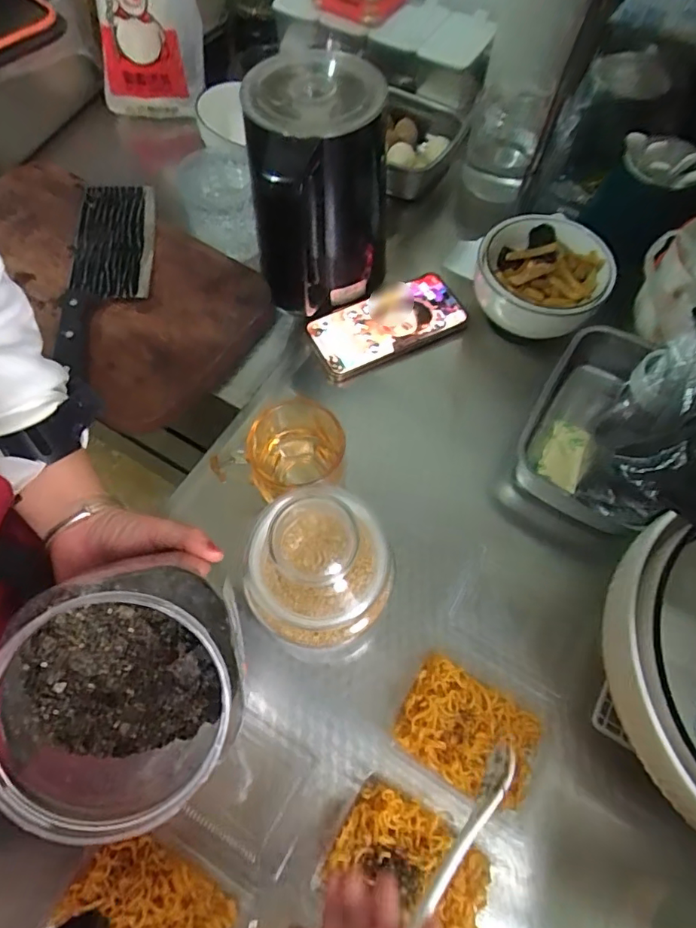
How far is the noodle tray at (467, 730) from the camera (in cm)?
37.4
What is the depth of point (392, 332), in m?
0.533
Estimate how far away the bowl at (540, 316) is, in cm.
52.3
